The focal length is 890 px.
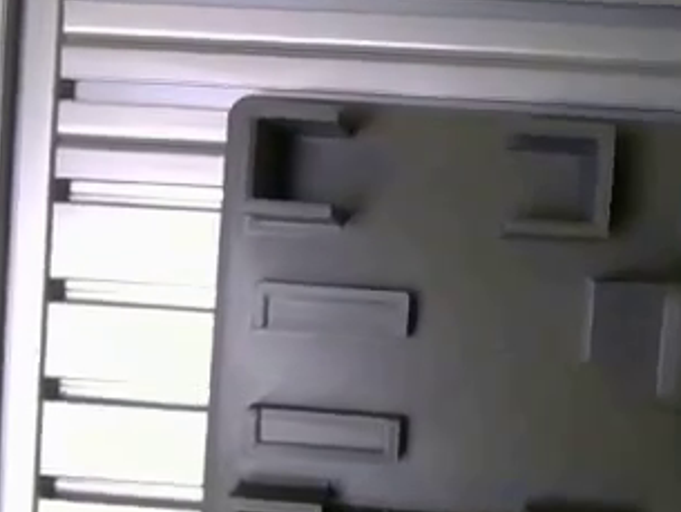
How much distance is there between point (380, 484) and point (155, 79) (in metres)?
0.18

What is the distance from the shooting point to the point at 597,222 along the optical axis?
29.2 centimetres

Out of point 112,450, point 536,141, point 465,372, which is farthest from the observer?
point 112,450

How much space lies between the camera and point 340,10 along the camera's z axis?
346mm

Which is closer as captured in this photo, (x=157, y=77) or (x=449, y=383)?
(x=449, y=383)

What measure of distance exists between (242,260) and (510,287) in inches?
4.01

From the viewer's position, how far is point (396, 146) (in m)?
0.34

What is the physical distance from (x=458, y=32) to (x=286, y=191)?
9.0 cm

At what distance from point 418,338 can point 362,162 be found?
70mm

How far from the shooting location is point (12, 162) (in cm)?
36.2

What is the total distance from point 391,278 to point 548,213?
0.06m

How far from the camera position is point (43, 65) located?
35.8 centimetres

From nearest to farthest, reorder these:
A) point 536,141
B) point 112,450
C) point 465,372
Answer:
point 536,141
point 465,372
point 112,450

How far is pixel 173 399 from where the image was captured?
1.148 ft

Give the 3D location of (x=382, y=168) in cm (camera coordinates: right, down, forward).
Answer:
(1.6, -3.3, 33.6)

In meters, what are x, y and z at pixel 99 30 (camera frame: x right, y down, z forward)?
(-0.094, -0.088, 0.357)

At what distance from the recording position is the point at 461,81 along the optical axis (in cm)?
33.9

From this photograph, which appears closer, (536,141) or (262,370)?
(536,141)

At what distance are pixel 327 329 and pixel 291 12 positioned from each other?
0.405 ft

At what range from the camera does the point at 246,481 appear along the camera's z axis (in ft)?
1.09

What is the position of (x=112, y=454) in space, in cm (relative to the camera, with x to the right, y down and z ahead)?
(-9.0, 7.9, 35.1)

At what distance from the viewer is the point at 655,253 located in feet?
1.07
